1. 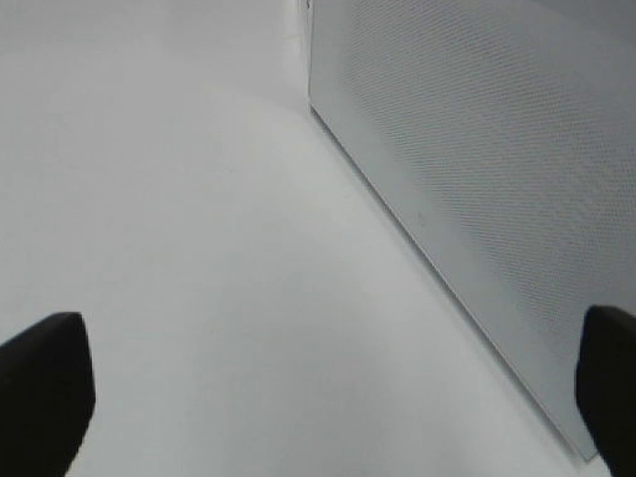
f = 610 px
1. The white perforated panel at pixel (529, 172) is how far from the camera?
307 millimetres
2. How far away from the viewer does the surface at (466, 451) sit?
362 millimetres
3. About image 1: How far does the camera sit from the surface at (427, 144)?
384 millimetres
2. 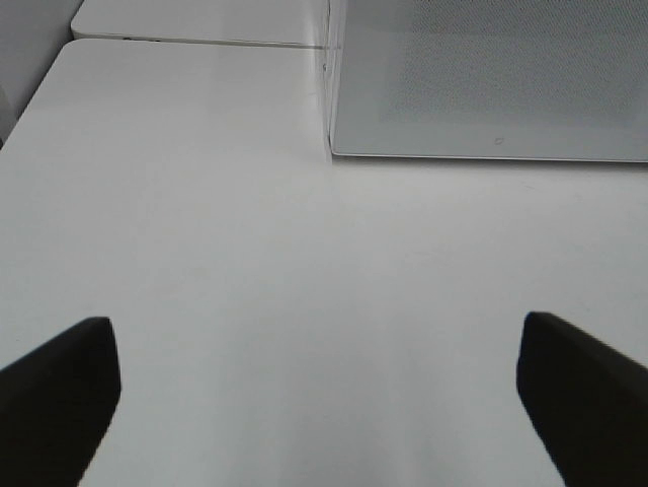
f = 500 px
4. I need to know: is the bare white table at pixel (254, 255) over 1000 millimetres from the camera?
no
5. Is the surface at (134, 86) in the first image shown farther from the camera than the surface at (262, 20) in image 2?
no
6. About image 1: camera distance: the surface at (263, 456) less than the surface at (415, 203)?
yes
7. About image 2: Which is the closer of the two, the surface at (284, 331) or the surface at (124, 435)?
the surface at (124, 435)
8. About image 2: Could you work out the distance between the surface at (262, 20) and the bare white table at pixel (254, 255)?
432 millimetres
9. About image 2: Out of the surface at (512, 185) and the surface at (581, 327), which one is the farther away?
the surface at (512, 185)
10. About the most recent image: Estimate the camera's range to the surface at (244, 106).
594 millimetres
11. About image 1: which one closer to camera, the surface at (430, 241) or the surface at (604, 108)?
the surface at (604, 108)
